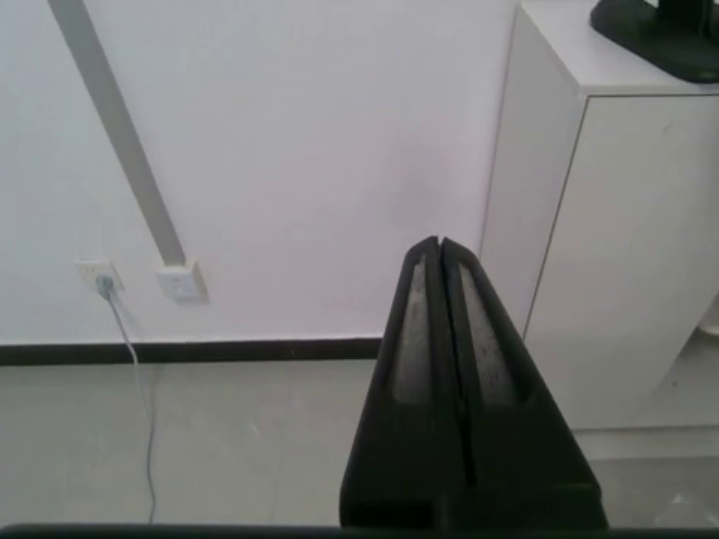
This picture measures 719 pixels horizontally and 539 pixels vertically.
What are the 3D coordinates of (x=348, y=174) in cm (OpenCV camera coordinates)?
(-2.1, -17.2, 89.2)

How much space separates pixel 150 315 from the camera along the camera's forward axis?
1.154 metres

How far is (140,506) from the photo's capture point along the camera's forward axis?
1.032 metres

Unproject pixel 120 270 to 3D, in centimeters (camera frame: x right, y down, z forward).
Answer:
(-49.9, 0.2, 106.0)

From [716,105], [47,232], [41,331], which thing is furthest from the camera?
[41,331]

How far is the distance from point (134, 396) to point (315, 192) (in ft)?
2.277

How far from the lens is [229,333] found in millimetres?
1193

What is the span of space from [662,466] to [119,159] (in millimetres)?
1257

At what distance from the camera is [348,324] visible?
3.837 ft

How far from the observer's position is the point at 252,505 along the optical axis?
1.022 metres

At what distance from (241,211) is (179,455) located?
568 millimetres

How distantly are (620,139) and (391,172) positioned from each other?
1.483 ft

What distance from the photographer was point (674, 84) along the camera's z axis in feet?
1.488

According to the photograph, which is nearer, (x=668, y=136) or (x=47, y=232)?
(x=668, y=136)

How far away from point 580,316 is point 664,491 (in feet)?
1.992

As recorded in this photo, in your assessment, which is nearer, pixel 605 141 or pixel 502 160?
pixel 605 141

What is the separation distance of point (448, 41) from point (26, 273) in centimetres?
96.1

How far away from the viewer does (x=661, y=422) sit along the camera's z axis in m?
0.929

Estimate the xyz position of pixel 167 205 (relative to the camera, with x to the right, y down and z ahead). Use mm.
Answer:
(-360, -119, 945)

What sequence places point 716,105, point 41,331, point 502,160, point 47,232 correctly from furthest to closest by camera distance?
1. point 41,331
2. point 47,232
3. point 502,160
4. point 716,105

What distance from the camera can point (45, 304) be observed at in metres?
1.134

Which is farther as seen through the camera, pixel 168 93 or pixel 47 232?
pixel 47 232

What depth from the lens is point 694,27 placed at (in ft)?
1.666
